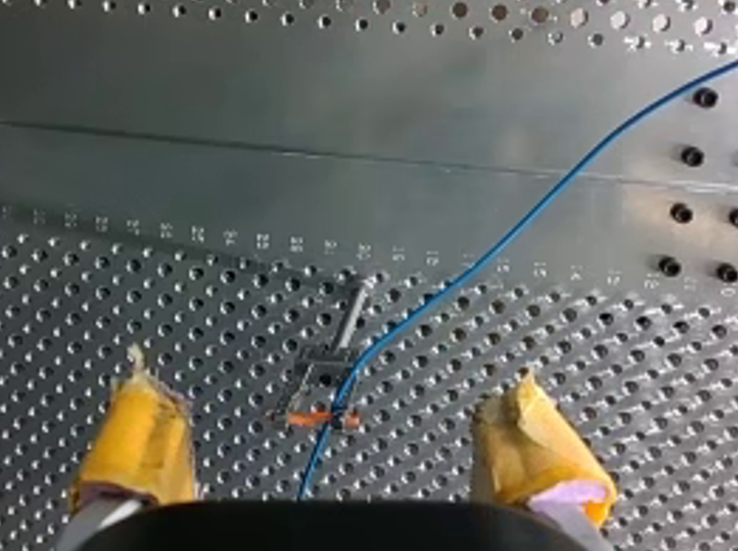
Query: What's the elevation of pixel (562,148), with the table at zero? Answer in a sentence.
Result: Measured up from the table, pixel (562,148) is at 0.0 centimetres.
